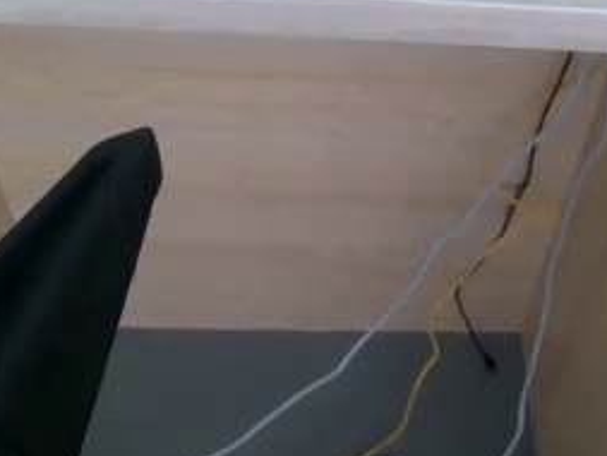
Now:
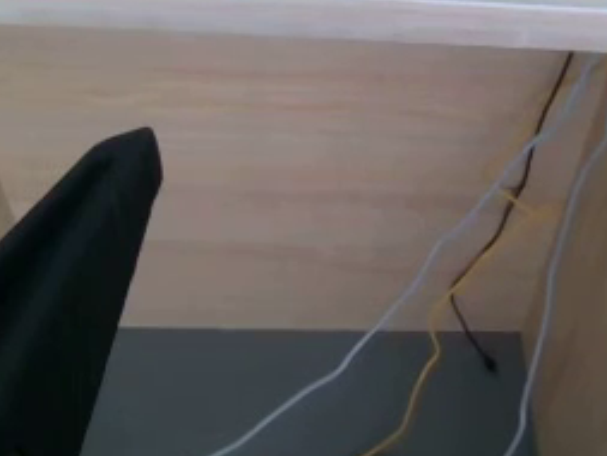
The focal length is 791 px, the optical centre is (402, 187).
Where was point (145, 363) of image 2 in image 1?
[146, 364]
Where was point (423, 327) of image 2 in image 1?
[422, 327]
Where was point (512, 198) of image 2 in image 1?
[512, 197]
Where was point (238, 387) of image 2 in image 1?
[237, 388]
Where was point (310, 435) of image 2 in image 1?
[309, 436]
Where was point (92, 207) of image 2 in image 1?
on the gripper
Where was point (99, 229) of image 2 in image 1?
on the gripper
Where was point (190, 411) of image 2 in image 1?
[189, 412]
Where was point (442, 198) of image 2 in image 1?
[441, 198]
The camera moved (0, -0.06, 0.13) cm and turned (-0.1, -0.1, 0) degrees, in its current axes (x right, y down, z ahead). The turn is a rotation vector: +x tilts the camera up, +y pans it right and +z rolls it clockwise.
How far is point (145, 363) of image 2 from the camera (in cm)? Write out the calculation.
In image 1: (146, 364)
Lens distortion: small
Corrected for the turn = (146, 364) rotated by (0.1, 0.1, 0) degrees = (148, 362)
Shift in x = 148 - 145 = 3 px, too small to triangulate
Depth ≈ 116.8 cm
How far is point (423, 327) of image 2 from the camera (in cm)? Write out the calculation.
In image 1: (422, 327)
Lens distortion: small
Corrected for the turn = (422, 327) rotated by (0.1, 0.1, 0) degrees = (423, 326)
Shift in y = 326 - 327 = -1 px, too small to triangulate
Depth ≈ 124.5 cm
